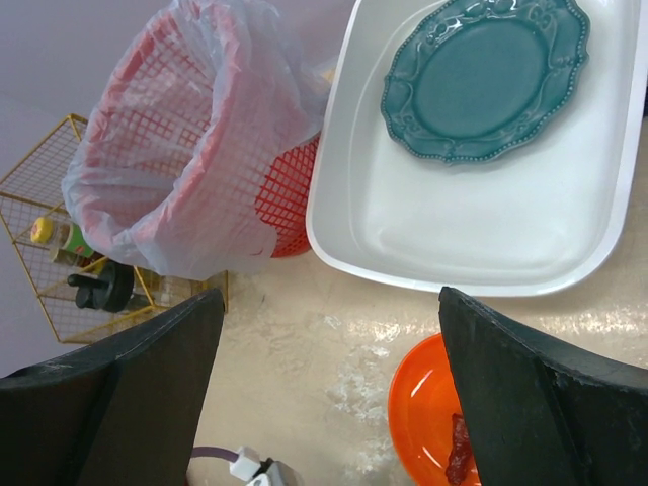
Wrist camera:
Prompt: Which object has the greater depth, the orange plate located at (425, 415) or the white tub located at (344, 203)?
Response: the white tub

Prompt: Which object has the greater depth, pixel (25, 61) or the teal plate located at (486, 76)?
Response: pixel (25, 61)

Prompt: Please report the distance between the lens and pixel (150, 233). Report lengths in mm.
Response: 319mm

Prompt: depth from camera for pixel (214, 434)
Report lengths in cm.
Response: 53.1cm

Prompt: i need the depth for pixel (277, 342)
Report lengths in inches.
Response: 19.9in

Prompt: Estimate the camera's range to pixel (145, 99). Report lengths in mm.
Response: 460mm

